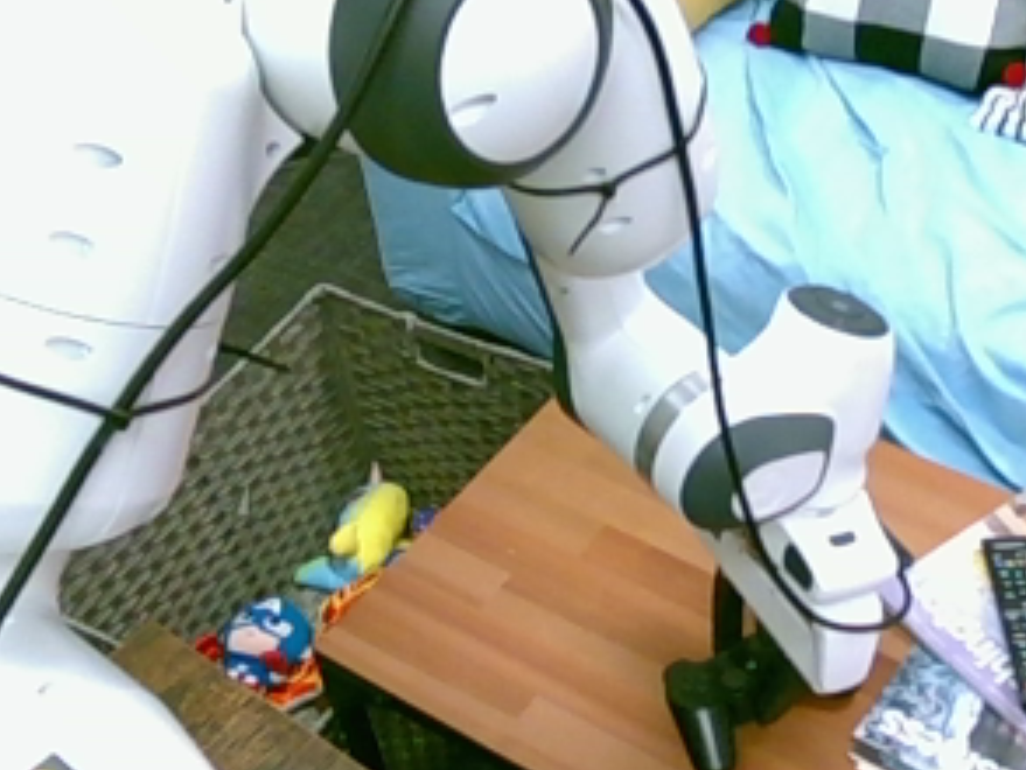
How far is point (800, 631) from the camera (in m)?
0.985
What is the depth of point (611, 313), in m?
0.864
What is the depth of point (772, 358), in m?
0.862
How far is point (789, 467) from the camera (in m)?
0.853
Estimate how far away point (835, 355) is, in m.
0.865
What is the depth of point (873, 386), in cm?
89.3
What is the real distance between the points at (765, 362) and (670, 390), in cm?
6.0
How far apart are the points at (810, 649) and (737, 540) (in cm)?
10.9
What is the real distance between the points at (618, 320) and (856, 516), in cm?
21.4
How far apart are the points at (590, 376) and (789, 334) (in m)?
0.127
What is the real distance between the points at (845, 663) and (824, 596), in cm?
6.1
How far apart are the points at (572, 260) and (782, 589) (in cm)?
38.5
